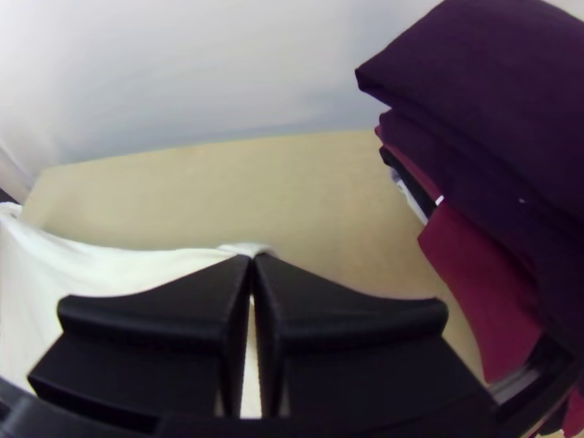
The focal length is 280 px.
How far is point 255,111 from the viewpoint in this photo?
388 millimetres

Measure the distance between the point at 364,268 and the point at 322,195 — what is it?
90mm

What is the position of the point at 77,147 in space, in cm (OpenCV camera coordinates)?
(-53.0, -16.6, 52.5)

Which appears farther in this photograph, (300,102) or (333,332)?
(300,102)

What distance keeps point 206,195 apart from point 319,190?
0.464 feet

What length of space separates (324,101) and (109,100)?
38.3cm

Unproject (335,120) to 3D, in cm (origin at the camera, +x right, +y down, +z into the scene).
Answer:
(6.5, -14.0, 38.1)

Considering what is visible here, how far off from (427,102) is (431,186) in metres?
0.066

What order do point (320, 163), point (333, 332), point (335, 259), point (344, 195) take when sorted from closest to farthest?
point (333, 332)
point (335, 259)
point (344, 195)
point (320, 163)

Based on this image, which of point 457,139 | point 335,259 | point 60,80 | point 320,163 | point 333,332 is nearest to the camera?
point 333,332

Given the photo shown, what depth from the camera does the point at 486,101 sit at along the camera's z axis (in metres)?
0.102

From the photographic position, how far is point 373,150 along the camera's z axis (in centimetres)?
30.3

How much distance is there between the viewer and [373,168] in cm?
29.2

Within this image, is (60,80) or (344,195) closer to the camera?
(344,195)

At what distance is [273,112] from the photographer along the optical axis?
38.7cm

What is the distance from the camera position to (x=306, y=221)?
0.926ft

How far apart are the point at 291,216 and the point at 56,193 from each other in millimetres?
566

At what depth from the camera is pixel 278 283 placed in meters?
0.068

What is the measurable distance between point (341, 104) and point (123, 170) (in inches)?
14.92

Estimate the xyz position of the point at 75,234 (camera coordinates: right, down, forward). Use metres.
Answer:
(-0.369, 0.038, 0.374)

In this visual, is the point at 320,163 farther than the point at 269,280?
Yes

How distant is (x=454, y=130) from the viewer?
4.90 inches

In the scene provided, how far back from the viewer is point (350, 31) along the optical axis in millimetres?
264
